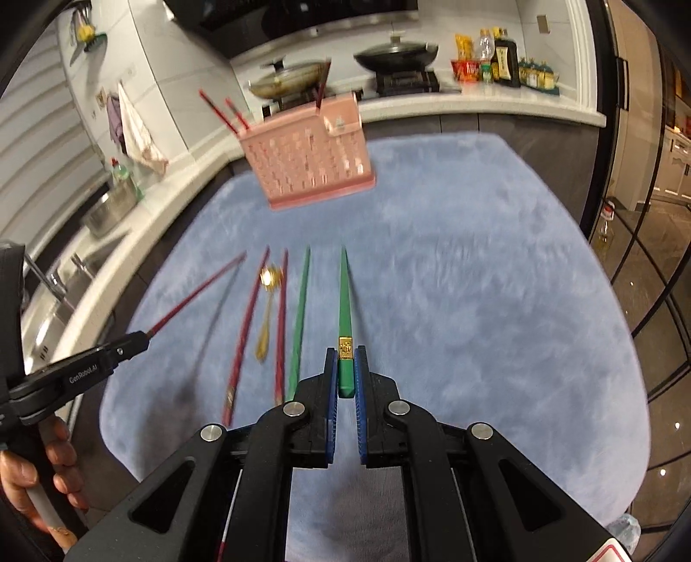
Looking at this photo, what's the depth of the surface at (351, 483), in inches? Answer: I'd estimate 6.2 inches.
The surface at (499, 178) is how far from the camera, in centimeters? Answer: 34.5 centimeters.
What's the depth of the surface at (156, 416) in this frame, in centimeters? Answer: About 22.8 centimeters from the camera.
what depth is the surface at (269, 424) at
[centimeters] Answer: The surface at (269, 424) sits about 6.6 centimeters away.
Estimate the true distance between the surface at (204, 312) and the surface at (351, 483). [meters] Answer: About 0.271 meters, straight-line.
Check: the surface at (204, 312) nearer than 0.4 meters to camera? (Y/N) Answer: Y.
